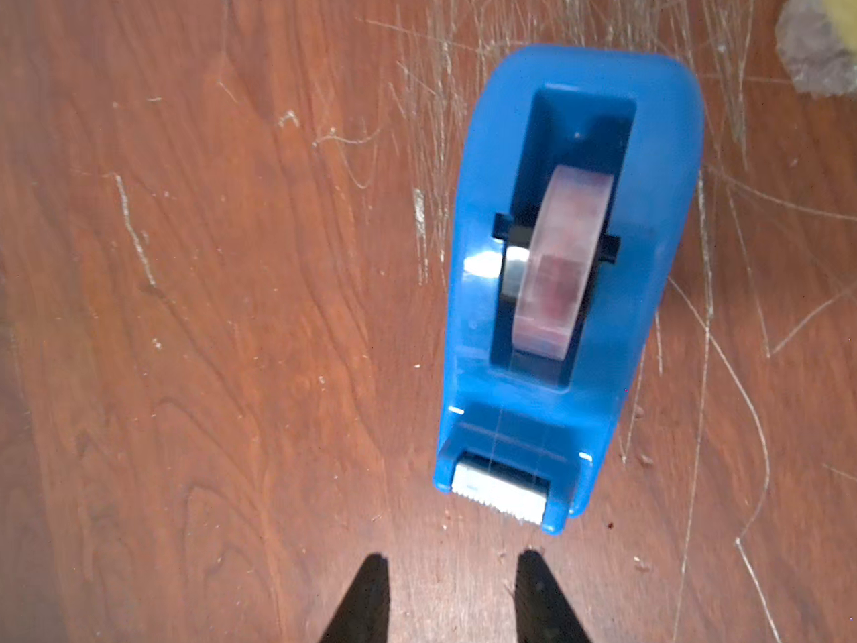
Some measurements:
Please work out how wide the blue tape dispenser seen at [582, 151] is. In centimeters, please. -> 5.1 cm
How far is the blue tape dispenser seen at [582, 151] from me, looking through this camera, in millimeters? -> 111 mm
